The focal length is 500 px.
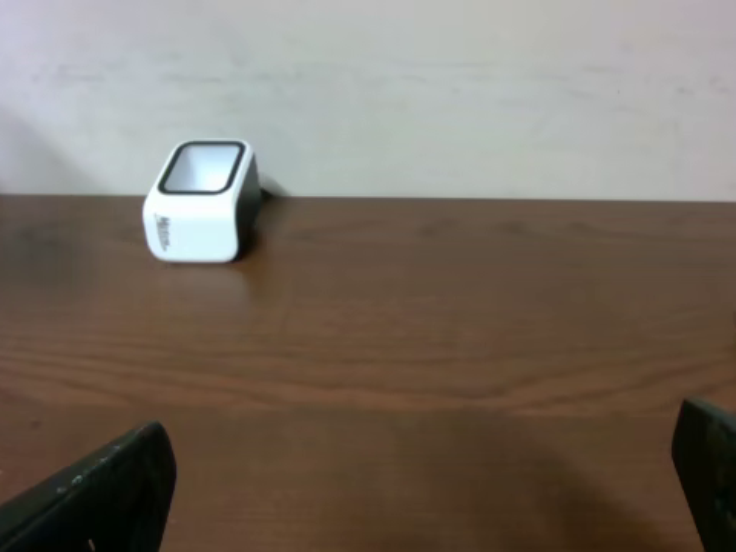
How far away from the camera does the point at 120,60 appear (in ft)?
1.881

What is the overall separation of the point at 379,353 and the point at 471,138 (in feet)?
1.050

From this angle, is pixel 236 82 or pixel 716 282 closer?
pixel 716 282

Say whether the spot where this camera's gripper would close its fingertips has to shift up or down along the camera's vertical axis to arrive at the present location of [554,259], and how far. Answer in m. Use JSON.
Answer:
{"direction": "up", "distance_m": 0.050}

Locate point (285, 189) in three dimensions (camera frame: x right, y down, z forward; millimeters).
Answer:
(-101, -108, 633)

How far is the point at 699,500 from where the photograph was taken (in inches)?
3.20

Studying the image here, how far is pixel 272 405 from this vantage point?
33.1cm

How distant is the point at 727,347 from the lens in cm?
35.0

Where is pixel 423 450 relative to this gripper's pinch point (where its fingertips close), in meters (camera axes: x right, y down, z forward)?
(0.026, 0.068, 0.197)

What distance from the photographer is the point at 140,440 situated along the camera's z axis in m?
0.086

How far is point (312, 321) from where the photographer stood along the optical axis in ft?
1.338

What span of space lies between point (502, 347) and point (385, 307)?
0.104m

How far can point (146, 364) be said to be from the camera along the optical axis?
0.374 meters

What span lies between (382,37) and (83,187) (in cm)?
42.8

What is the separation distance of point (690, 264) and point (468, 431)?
312 millimetres

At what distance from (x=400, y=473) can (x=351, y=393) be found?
0.071 m

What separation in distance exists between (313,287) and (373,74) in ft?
0.843

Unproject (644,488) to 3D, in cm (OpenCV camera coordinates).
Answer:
(15.1, 11.6, 25.9)

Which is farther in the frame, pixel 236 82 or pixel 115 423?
pixel 236 82

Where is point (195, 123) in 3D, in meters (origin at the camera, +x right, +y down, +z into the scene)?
(-0.201, -0.179, 0.601)

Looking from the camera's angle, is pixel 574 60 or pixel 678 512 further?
pixel 574 60

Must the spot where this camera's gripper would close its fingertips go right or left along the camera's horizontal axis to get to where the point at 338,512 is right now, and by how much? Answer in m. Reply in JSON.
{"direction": "left", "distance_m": 0.023}

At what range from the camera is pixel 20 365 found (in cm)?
38.0

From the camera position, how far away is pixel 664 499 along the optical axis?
25.2 cm

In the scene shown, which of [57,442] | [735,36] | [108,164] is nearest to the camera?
[57,442]

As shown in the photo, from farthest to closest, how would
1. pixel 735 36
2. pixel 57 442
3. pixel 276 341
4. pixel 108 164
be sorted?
pixel 108 164, pixel 735 36, pixel 276 341, pixel 57 442

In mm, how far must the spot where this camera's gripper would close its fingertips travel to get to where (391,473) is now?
201
